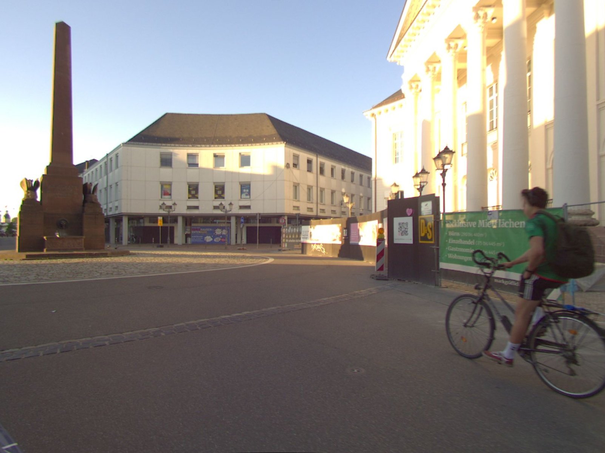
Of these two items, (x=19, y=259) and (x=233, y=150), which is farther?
(x=233, y=150)

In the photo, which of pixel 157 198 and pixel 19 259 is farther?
pixel 157 198

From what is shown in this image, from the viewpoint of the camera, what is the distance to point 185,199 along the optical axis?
145 feet

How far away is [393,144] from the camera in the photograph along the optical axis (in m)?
35.5

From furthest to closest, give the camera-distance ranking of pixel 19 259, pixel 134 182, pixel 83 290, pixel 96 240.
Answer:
pixel 134 182 > pixel 96 240 > pixel 19 259 > pixel 83 290

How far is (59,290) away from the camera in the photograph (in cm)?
844

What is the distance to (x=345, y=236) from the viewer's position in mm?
23954

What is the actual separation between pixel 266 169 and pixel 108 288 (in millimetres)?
36098

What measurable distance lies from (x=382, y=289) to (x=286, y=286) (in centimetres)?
247

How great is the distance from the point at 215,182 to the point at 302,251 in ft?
66.7

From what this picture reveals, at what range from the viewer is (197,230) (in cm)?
4746

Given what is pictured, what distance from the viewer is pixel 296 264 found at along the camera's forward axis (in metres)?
16.9

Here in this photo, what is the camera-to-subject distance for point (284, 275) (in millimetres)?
12262

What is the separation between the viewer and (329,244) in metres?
26.2

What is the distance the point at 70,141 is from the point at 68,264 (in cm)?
761

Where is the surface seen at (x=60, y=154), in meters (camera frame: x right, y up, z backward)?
(-12.08, 3.48, -18.07)

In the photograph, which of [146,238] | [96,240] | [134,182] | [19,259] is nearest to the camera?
[19,259]

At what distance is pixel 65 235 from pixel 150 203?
87.1ft

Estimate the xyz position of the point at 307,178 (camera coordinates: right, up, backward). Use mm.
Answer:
(677, 5956, -47987)

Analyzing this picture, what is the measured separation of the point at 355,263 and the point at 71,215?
14421 mm

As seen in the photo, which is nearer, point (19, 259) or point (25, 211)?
point (19, 259)

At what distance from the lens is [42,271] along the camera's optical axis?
12.0 m

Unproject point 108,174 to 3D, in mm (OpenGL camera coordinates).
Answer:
(-25028, 6473, -47205)
